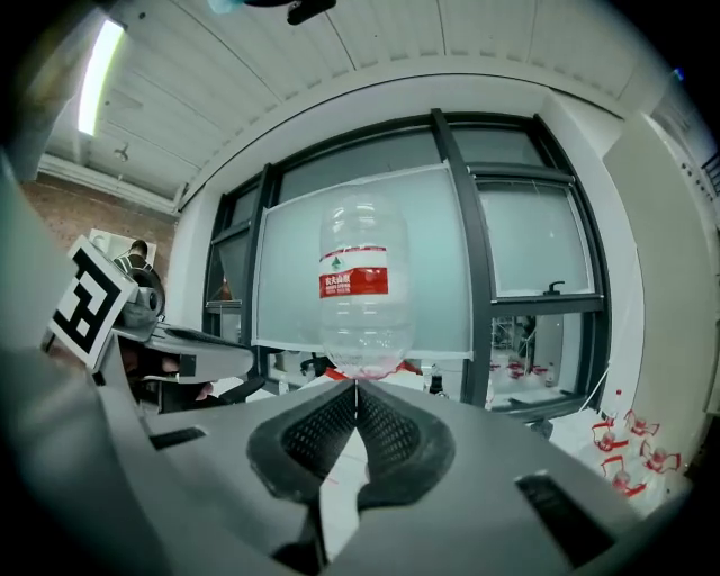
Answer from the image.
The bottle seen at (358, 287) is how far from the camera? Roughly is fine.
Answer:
333 mm.
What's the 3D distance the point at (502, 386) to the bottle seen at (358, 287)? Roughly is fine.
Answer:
1559 mm.
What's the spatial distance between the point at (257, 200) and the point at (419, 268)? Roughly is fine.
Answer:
1537 mm.
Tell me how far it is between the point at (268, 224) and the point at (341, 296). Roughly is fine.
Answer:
1434 mm.
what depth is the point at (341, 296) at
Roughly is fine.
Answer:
343 mm.
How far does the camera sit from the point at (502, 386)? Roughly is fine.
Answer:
1038 mm.
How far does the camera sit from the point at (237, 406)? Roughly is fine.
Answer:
61 mm.
